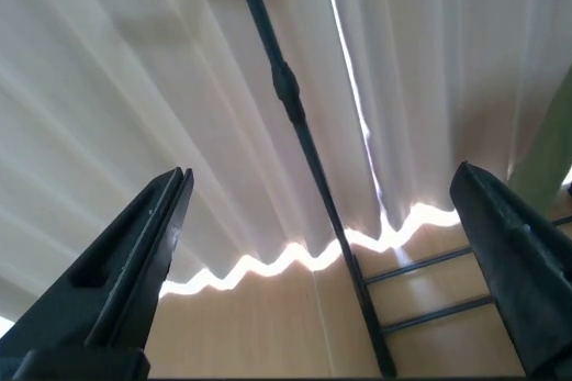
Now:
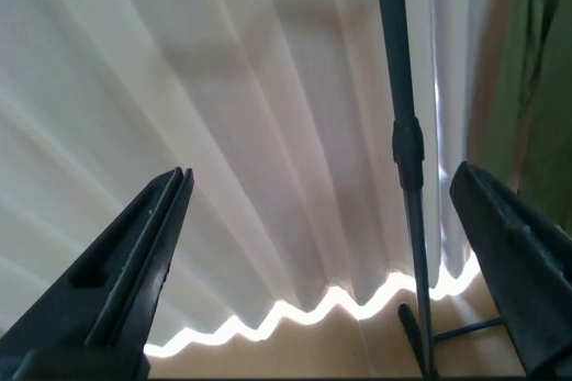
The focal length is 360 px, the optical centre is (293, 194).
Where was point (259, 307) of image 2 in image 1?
[226, 261]
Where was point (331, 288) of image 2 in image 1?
[289, 244]
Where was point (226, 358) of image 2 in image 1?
[197, 306]
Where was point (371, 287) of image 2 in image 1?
[323, 241]
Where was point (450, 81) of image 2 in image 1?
[356, 48]
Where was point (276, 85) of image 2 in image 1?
[213, 51]
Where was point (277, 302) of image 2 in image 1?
[242, 257]
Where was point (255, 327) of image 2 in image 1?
[222, 278]
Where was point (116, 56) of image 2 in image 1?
[80, 27]
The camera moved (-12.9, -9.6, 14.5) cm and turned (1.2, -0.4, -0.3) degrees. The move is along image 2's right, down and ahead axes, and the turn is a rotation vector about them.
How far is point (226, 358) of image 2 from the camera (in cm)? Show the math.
In image 1: (197, 306)
Lens distortion: small
Corrected for the turn = (197, 306) rotated by (-1.2, 0.4, 0.3) degrees = (198, 314)
Parallax in y = 314 - 358 = -44 px
Pixels from centre = 314 - 194 = 120 px
Depth = (focal length * move down - pixels from centre * move ahead) / parallax = (360 * (-9.6) - 120 * 14.5) / (-44) = (-3456 - 1740) / (-44) = -5196 / (-44) = 118.1 cm
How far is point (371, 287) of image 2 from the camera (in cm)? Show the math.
In image 1: (323, 241)
Lens distortion: small
Corrected for the turn = (323, 241) rotated by (-1.2, 0.4, 0.3) degrees = (325, 249)
Parallax in x = 325 - 371 = -46 px
Pixels from centre = 325 - 293 = 32 px
Depth = (focal length * move right - pixels from centre * move ahead) / parallax = (360 * (-12.9) - 32 * 14.5) / (-46) = (-4644 - 464) / (-46) = -5108 / (-46) = 111.0 cm
